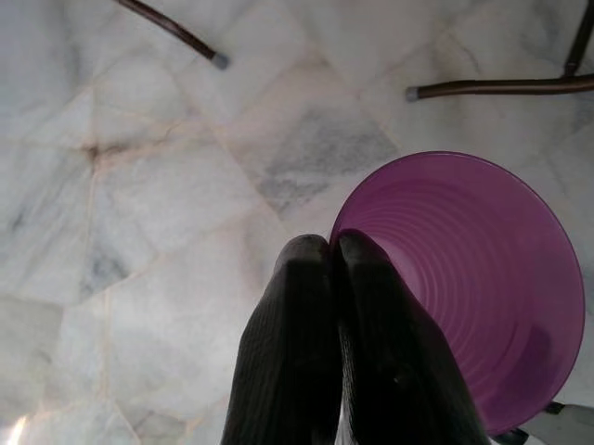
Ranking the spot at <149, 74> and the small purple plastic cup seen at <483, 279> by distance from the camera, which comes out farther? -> spot at <149, 74>
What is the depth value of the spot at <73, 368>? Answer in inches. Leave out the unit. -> 28.8
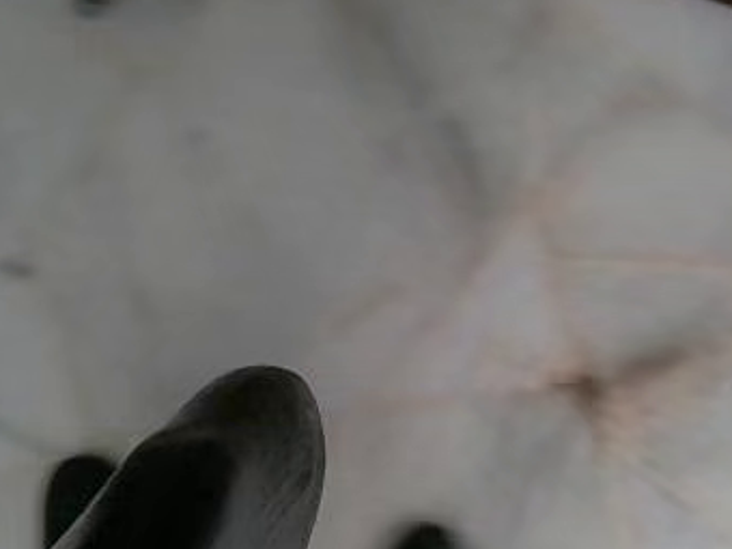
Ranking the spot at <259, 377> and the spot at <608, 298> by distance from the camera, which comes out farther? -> spot at <608, 298>
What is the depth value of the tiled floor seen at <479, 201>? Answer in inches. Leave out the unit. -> 26.9
